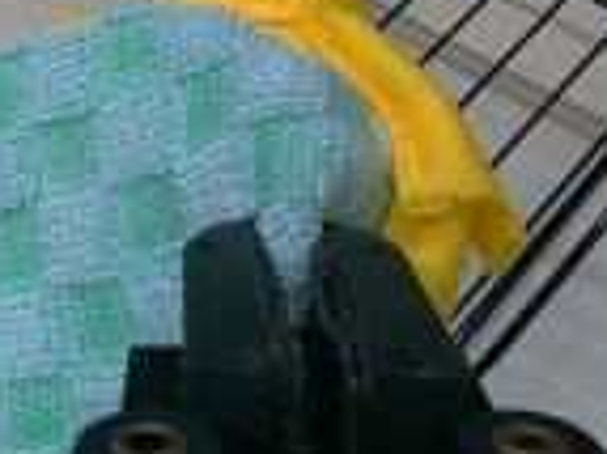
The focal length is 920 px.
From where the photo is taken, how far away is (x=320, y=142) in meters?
0.113

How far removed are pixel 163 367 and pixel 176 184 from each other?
35 millimetres

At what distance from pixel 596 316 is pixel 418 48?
10.8 centimetres

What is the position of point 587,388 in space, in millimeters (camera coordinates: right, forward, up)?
(74, 250, -42)

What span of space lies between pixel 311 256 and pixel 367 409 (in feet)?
0.106

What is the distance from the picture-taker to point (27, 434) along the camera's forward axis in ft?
0.394

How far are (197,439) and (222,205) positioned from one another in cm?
4.9

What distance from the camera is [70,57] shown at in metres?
0.140

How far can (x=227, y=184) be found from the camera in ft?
0.384

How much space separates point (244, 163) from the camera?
117 mm

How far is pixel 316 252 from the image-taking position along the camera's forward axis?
0.106 metres

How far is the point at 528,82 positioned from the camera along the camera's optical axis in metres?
0.306

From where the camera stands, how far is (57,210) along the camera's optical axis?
0.428 ft

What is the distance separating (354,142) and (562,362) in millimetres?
157

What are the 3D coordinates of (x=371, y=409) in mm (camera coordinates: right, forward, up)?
(5, 77, -15)

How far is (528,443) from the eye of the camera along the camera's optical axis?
0.246ft

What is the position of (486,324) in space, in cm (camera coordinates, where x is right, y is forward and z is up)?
(4.9, 26.1, -2.7)

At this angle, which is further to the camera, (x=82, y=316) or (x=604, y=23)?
(x=604, y=23)

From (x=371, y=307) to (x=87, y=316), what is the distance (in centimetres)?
4.9
